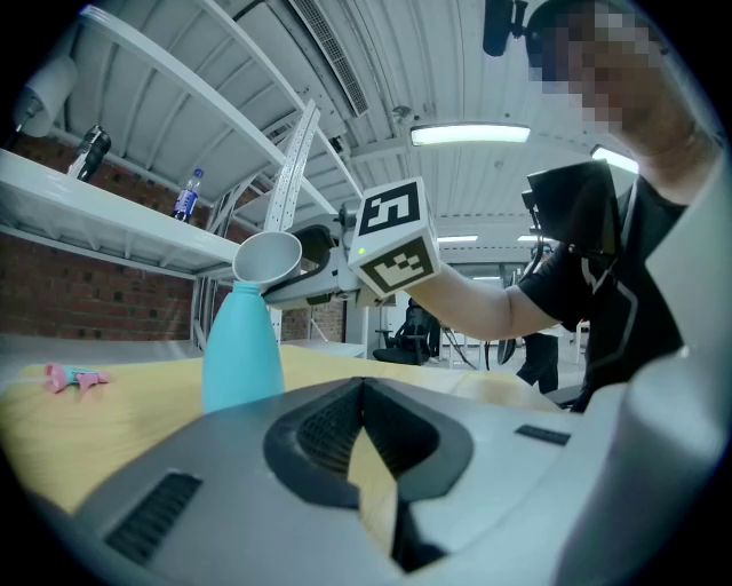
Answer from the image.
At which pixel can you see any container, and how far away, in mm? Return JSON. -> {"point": [243, 349], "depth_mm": 124}
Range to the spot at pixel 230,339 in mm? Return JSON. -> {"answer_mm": 121}
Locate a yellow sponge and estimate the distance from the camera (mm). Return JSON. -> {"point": null, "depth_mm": null}
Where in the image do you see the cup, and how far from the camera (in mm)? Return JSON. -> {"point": [268, 255], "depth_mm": 197}
